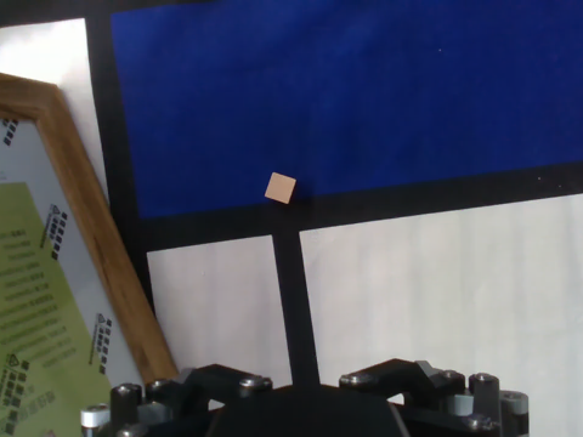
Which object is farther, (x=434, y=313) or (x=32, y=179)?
(x=434, y=313)

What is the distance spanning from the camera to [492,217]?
42.3cm

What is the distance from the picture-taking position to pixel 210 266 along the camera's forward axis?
1.405ft

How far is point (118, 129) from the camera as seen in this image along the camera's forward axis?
429 millimetres

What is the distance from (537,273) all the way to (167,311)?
0.29 meters

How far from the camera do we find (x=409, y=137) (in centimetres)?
42.4

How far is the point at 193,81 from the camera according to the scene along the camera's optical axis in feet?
1.40

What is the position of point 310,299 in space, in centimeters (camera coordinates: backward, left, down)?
(-42.6, -1.5, 6.3)

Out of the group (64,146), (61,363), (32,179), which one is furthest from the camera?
(64,146)

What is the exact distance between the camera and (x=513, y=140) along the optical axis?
0.42 meters

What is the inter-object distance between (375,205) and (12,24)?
0.31 meters

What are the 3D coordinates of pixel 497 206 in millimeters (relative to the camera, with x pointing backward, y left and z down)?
(-422, -161, -9)

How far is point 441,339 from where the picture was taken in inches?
16.69

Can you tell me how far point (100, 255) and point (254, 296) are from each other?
0.12 metres

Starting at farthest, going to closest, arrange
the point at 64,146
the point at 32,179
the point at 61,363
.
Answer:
the point at 64,146 > the point at 32,179 > the point at 61,363

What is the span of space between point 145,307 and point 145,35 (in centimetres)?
20.8

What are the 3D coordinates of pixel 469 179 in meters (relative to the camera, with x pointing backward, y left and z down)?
(-0.423, -0.139, -0.031)

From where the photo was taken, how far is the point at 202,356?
42.8 cm

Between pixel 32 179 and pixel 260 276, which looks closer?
pixel 32 179

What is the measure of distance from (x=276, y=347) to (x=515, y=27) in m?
0.31

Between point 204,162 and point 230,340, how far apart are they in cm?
14.0

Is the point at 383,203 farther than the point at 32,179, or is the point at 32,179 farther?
the point at 383,203

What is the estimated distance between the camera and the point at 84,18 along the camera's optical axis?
0.43 metres
